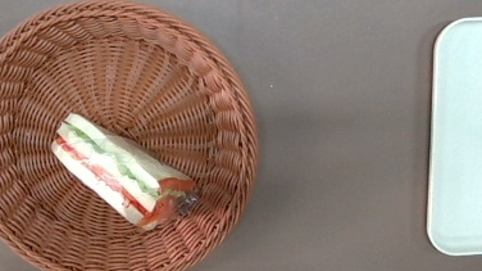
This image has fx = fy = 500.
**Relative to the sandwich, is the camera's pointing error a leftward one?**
no

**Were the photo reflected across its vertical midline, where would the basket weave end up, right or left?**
right

